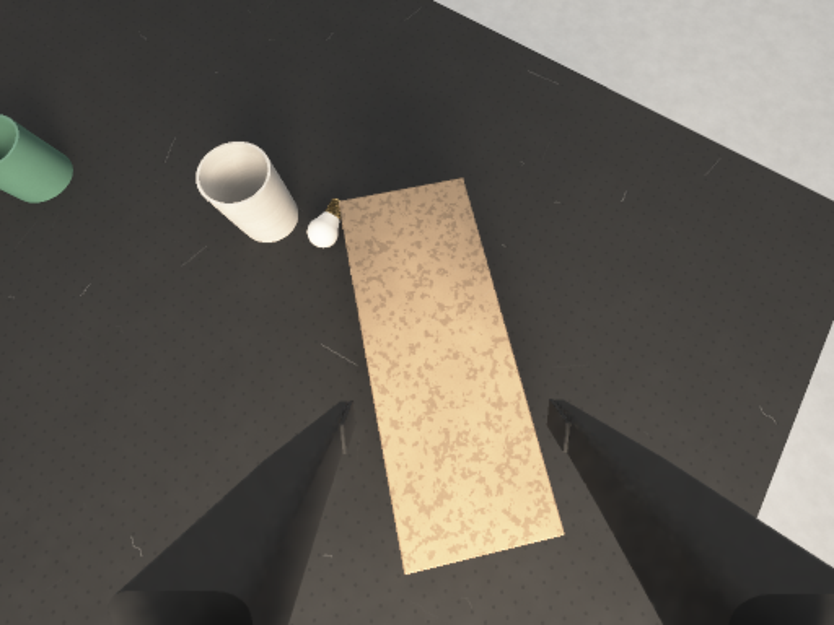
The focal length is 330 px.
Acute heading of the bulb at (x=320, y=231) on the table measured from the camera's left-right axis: 66°
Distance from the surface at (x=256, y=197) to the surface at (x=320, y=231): 4.8 cm
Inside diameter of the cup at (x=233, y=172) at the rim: 4.7 cm
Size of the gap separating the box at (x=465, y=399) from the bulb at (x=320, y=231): 1.7 cm
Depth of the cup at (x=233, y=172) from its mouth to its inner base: 5.4 cm
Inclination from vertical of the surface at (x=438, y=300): 90°
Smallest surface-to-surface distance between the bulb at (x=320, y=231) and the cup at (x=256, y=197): 1.8 cm
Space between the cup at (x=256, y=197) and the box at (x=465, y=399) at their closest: 5.8 cm
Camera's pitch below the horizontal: 76°
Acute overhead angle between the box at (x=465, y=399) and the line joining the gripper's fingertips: 78°
